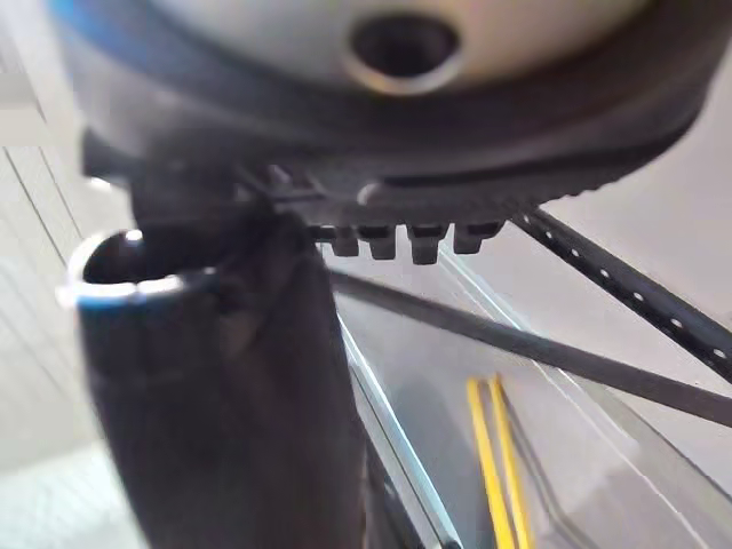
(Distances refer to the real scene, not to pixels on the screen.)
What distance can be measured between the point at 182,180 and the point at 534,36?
0.172ft

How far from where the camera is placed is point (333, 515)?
60 mm

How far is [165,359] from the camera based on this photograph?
0.045 metres

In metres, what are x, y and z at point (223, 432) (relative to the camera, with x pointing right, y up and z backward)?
(-0.022, -0.022, -0.050)

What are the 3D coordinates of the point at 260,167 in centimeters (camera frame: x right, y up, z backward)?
(-1.7, 1.7, -5.1)

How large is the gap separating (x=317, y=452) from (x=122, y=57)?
0.206 ft

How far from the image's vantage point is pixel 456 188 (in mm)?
56

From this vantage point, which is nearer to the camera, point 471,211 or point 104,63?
point 104,63

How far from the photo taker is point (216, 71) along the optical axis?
0.045m

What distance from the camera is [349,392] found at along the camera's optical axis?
2.53 inches

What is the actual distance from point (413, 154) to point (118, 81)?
0.040 metres

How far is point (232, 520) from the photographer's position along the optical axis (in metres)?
0.050

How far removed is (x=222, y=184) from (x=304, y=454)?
4.5 centimetres

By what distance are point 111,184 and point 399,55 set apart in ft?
0.156

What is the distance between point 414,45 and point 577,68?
0.071ft

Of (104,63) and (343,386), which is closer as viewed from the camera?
(104,63)

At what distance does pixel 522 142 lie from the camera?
0.164ft

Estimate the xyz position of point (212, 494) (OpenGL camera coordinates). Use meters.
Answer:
(-0.023, -0.031, -0.049)

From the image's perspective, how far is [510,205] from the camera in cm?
6.4

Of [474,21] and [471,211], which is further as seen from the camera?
[471,211]

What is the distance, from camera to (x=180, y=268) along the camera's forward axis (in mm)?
52
